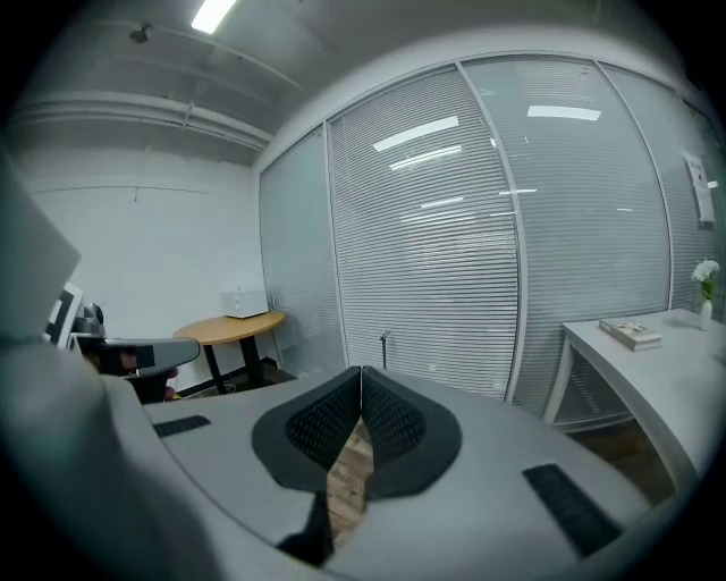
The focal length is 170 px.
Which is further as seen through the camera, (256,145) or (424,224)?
(256,145)

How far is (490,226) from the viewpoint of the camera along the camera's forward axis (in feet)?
1.976

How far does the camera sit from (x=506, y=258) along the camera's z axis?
1.917 feet

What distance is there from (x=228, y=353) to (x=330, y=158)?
191.9 centimetres

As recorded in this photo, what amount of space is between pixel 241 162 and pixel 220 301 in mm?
1557

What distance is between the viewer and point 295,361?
1.425 m

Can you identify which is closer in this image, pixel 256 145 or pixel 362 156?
pixel 362 156

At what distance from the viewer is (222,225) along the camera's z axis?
4.417ft

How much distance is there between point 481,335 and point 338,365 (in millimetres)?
922

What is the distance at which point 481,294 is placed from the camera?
659 millimetres

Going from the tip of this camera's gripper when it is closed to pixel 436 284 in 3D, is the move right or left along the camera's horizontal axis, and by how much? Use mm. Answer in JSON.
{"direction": "right", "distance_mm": 340}

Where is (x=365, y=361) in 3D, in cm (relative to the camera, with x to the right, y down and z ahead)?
(0.9, 46.2, 100.2)

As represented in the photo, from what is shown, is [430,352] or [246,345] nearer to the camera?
[430,352]

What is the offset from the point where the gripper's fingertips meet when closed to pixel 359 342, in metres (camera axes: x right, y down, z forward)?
(-0.026, 0.288, 0.909)

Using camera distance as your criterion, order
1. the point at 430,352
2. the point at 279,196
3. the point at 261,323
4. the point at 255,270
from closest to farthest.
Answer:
the point at 430,352, the point at 261,323, the point at 279,196, the point at 255,270

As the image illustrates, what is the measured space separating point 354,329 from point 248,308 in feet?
2.976

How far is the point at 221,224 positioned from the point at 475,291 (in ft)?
6.882

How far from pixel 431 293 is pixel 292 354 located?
1.326m

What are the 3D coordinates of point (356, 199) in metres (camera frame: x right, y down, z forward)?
(-0.044, -0.506, 0.927)

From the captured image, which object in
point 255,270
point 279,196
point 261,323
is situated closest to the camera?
point 261,323

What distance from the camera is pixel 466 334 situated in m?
0.704

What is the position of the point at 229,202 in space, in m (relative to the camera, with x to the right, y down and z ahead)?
(-1.382, -0.862, 1.386)

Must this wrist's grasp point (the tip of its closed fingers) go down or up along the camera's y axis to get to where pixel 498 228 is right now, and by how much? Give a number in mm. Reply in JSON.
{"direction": "up", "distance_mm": 294}

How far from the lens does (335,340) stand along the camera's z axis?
3.708ft

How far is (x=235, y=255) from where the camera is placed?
1.438 meters

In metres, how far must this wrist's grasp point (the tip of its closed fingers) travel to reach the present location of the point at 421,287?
0.747

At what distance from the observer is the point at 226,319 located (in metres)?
1.212
